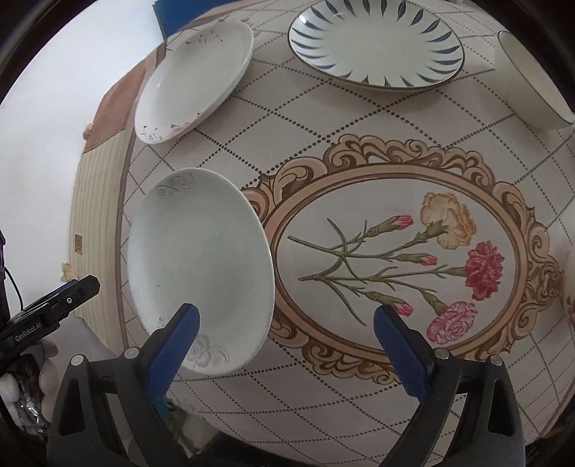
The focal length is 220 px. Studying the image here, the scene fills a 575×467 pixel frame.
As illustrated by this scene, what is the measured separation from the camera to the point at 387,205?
0.152m

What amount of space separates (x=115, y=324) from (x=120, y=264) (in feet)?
0.435

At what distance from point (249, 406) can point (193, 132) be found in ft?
1.065

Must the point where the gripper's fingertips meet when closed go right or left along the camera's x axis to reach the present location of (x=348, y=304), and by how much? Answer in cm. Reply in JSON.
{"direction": "right", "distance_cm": 4.8}

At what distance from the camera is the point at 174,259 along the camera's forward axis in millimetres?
231

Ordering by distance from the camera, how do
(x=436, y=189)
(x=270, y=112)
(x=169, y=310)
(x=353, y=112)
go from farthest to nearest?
(x=169, y=310), (x=270, y=112), (x=353, y=112), (x=436, y=189)

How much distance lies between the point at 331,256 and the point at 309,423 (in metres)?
0.181

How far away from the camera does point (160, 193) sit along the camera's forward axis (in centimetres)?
23.7

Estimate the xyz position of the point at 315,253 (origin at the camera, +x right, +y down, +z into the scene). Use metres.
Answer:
(0.024, 0.007, 0.173)

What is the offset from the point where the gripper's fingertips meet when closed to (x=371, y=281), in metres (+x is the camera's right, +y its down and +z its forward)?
(0.064, -0.009, 0.029)

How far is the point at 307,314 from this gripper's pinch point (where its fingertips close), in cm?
5.4

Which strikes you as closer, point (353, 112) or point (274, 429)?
point (353, 112)

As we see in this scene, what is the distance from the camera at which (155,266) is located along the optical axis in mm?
245

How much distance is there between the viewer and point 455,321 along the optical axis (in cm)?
13.1

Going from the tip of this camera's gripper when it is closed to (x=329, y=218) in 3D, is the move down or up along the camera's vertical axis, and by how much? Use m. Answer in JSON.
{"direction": "up", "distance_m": 0.056}

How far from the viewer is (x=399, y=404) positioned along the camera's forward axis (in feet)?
0.476

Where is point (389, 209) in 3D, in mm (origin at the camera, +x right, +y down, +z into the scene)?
(78, -26, 151)

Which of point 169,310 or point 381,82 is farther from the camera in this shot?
point 169,310

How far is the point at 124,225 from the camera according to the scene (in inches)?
10.93

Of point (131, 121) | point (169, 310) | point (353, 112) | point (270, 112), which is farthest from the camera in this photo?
point (131, 121)

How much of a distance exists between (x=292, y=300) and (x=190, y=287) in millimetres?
117

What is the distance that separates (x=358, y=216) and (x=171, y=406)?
385 mm

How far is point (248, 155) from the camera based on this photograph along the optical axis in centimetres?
19.3

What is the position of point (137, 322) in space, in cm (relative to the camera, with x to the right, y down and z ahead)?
(-23.1, 12.2, 27.4)

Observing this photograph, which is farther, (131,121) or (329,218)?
(131,121)

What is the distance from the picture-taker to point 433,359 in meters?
0.057

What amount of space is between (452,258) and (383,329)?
0.320 ft
